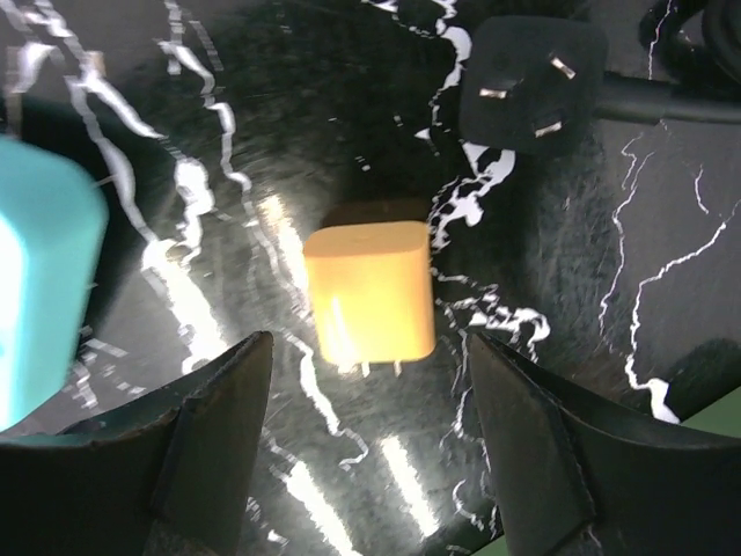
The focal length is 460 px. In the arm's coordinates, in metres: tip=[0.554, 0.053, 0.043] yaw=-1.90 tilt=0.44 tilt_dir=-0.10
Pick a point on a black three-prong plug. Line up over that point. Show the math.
Black three-prong plug: pixel (533, 81)
Going straight down, the gripper lands at: (371, 333)
Error right in the picture ≈ 0.044 m
Error up in the picture ≈ 0.078 m
Picture right, in the arm's axes = (cos(yaw), sin(yaw)) = (cos(-1.90), sin(-1.90)) = (-0.323, -0.946)
Picture up, in the arm's axes = (-sin(yaw), cos(yaw)) = (0.946, -0.323)
Move = error right × picture right + error up × picture up = 0.044 × (-0.323, -0.946) + 0.078 × (0.946, -0.323) = (0.060, -0.067) m
New position = tip + move = (0.554, 0.053) + (0.060, -0.067) = (0.614, -0.014) m
Length of the move = √(0.060² + (-0.067)²) = 0.090 m
Lined up before the move (within 0.02 m)? 0.090 ≥ 0.02, so no
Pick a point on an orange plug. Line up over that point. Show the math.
Orange plug: pixel (368, 295)
Going straight down, the gripper lands at: (371, 333)
Error right in the picture ≈ 0.000 m
Error up in the picture ≈ 0.015 m
Picture right, in the arm's axes = (cos(yaw), sin(yaw)) = (cos(-1.90), sin(-1.90)) = (-0.323, -0.946)
Picture up, in the arm's axes = (-sin(yaw), cos(yaw)) = (0.946, -0.323)
Move = error right × picture right + error up × picture up = 0.000 × (-0.323, -0.946) + 0.015 × (0.946, -0.323) = (0.014, -0.005) m
New position = tip + move = (0.554, 0.053) + (0.014, -0.005) = (0.568, 0.048) m
Length of the move = √(0.014² + (-0.005)²) = 0.015 m
Lined up before the move (within 0.02 m)? 0.015 < 0.02, so yes
